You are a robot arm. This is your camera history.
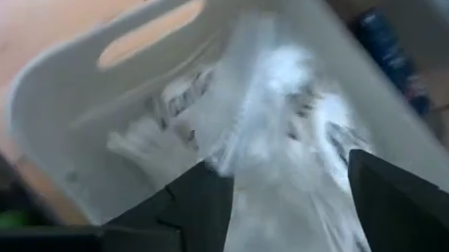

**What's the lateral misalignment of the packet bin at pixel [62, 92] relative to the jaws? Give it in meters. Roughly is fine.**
My estimate is 0.08 m to the left.

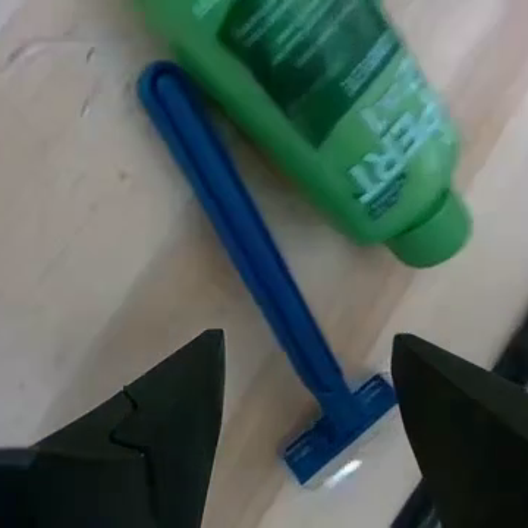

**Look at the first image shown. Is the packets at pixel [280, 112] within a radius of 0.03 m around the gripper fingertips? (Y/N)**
N

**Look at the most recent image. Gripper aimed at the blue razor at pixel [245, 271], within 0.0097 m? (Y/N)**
N

